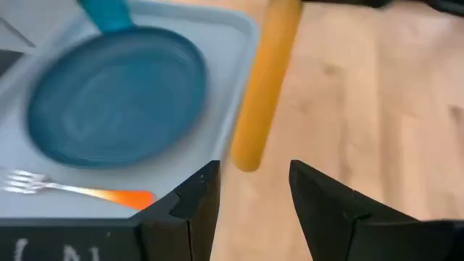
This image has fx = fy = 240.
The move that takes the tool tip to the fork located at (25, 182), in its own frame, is 11 inches left, 4 inches down and 6 inches forward.
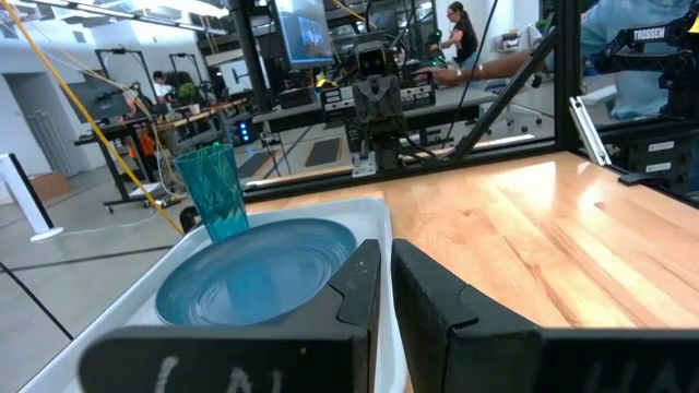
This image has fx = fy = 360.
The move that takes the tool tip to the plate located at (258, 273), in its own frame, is 6 inches left, 8 inches down and 13 inches forward.
